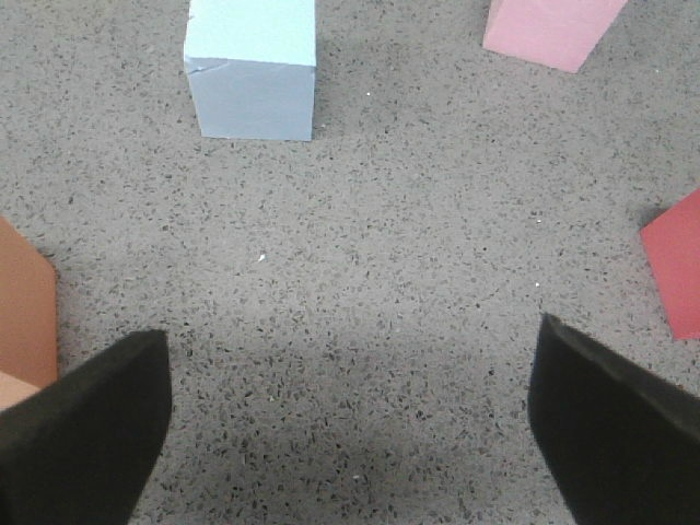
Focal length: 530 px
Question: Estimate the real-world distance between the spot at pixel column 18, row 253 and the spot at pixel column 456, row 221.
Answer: 20.4 cm.

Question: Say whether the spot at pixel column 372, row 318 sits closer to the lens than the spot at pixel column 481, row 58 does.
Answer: Yes.

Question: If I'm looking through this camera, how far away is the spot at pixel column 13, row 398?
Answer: 20.6 cm.

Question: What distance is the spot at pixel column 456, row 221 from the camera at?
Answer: 28.9 cm.

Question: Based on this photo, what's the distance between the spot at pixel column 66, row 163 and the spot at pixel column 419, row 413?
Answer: 21.5 cm.

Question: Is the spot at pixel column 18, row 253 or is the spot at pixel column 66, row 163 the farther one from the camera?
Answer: The spot at pixel column 66, row 163.

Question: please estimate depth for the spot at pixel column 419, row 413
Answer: 24.3 cm.

